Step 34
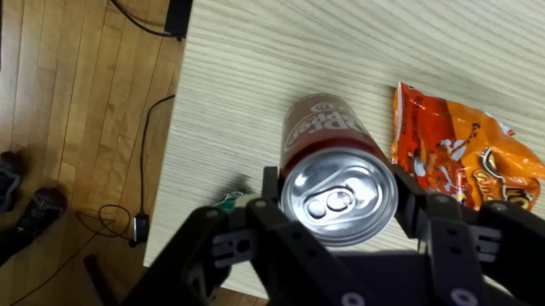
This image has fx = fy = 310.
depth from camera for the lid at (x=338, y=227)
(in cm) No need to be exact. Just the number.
15
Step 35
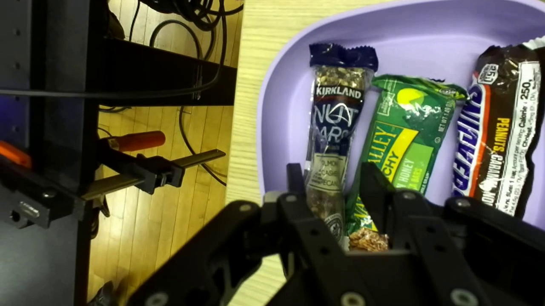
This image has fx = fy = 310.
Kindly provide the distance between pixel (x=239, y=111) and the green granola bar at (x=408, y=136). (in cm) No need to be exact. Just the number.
12
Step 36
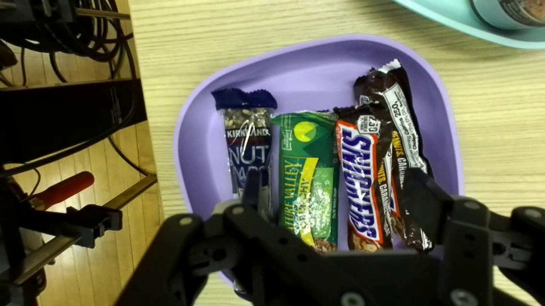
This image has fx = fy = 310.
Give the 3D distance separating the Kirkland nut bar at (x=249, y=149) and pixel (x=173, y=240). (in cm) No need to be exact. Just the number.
12
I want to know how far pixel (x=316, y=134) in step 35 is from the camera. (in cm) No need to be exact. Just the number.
20
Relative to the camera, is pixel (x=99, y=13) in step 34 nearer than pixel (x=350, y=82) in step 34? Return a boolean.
False
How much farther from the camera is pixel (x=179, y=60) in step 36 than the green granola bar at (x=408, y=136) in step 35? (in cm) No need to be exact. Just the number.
4
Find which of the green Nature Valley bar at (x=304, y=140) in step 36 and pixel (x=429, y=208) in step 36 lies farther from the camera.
green Nature Valley bar at (x=304, y=140) in step 36
